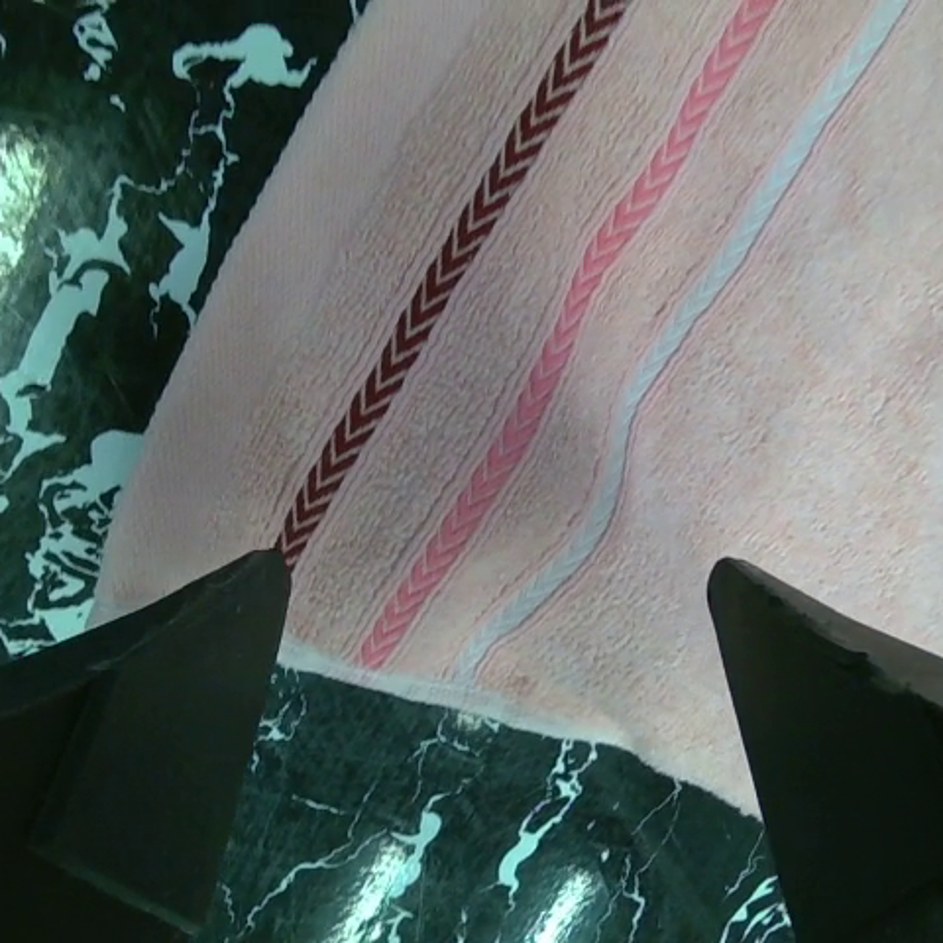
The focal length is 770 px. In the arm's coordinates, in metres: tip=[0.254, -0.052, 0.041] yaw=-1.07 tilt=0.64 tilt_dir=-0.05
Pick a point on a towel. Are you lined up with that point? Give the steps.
Towel: pixel (608, 295)
Spot straight below the gripper: (447, 518)
Gap right in the picture ≈ 0.038 m
Gap up in the picture ≈ 0.050 m
Picture right, in the arm's axes = (cos(yaw), sin(yaw)) = (cos(-1.07), sin(-1.07)) = (0.480, -0.877)
Picture up, in the arm's axes = (-sin(yaw), cos(yaw)) = (0.877, 0.480)
Move = gap right · picture right + gap up · picture up = 0.038 · (0.480, -0.877) + 0.050 · (0.877, 0.480) = (0.062, -0.009) m
New position = tip + move = (0.254, -0.052) + (0.062, -0.009) = (0.316, -0.061) m
Length of the move = √(0.062² + (-0.009)²) = 0.063 m
Lined up (within 0.02 m)? 0.063 ≥ 0.02, so no
